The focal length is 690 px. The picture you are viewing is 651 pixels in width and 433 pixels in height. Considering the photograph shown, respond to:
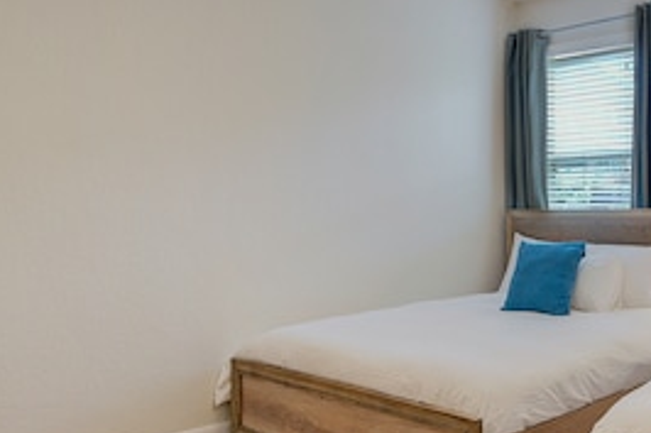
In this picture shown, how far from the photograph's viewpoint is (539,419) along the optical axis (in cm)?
245

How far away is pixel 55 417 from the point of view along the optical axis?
10.5 feet

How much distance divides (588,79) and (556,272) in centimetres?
160

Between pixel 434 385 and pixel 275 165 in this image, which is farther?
pixel 275 165

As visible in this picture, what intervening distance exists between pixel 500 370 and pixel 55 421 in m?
1.86

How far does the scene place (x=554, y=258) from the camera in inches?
138

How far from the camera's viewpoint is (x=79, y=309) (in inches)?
128

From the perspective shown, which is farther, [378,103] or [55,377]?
[378,103]

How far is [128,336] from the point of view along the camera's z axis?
336cm

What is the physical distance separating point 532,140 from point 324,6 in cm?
166

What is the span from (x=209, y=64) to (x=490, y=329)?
1838 millimetres

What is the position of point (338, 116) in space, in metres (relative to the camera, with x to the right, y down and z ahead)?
(0.11, -0.57, 3.99)

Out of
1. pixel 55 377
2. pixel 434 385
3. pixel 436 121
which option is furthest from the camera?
pixel 436 121

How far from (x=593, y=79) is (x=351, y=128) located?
1658 mm

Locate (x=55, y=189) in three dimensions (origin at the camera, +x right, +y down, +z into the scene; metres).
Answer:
(-1.04, -0.11, 3.18)

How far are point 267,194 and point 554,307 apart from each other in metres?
1.57

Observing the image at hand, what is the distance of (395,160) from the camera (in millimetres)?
4235

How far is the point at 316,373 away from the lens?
302cm

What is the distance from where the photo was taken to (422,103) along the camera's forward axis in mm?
4353

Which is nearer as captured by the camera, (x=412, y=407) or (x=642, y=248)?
(x=412, y=407)

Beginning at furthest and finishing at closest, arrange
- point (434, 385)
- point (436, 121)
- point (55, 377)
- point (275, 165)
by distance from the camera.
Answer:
point (436, 121)
point (275, 165)
point (55, 377)
point (434, 385)

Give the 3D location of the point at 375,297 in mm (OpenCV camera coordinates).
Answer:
(328, 475, 4154)

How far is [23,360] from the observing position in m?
3.13
